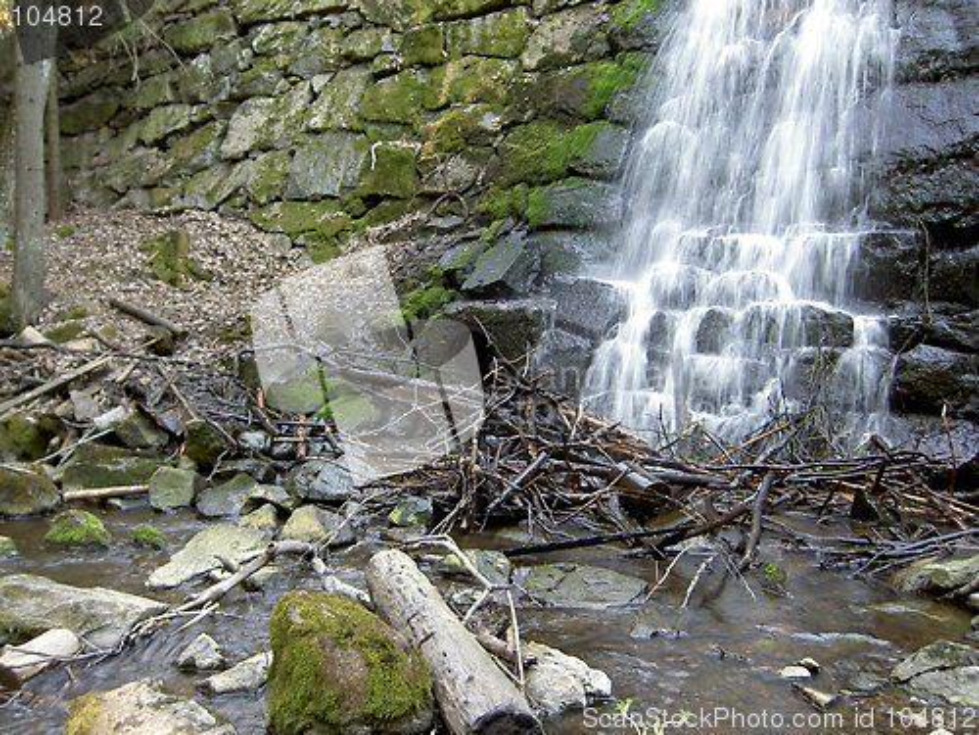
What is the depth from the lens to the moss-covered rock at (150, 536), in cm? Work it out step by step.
Edge pixels: (132, 536), (164, 537)
Real span across the line of sight ~ 21.5 cm
Span in pixels = sqrt((164 - 132)**2 + (537 - 536)**2) = 32 px
Focal length ~ 770 px
Depth = focal length * real span / span in pixels = 770 * 21.5 / 32 = 517.3 cm
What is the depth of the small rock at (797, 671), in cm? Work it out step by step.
Edge pixels: (778, 673), (811, 673)
Real span across the line of sight ~ 13.2 cm
Span in pixels = 811 - 778 = 33 px
Depth = focal length * real span / span in pixels = 770 * 13.2 / 33 = 308.0 cm
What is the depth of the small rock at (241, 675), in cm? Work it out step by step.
Edge pixels: (205, 689), (272, 656)
Real span across the line of sight ~ 29.4 cm
Span in pixels = sqrt((272 - 205)**2 + (689 - 656)**2) = 75 px
Depth = focal length * real span / span in pixels = 770 * 29.4 / 75 = 301.8 cm
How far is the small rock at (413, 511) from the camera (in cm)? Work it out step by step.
Edge pixels: (387, 515), (433, 515)
Real span across the line of sight ~ 31.4 cm
Span in pixels = 433 - 387 = 46 px
Depth = focal length * real span / span in pixels = 770 * 31.4 / 46 = 525.6 cm
